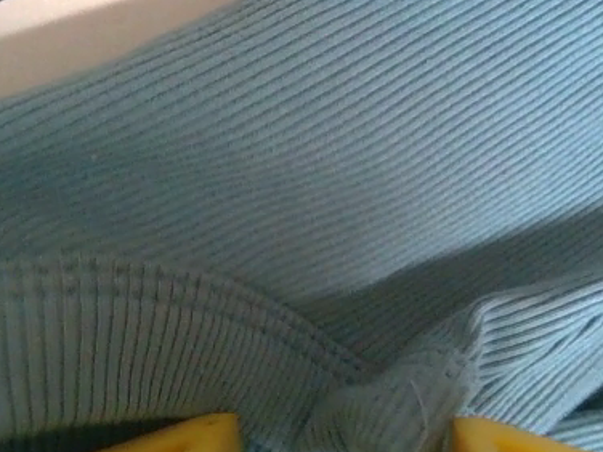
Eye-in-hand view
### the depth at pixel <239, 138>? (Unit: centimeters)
9.2 centimeters

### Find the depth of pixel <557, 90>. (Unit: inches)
4.1 inches

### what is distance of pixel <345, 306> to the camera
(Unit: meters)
0.103 meters

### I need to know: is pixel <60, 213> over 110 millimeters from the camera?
No

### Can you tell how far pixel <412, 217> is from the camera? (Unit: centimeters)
10.3 centimeters

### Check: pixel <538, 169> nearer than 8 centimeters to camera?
No

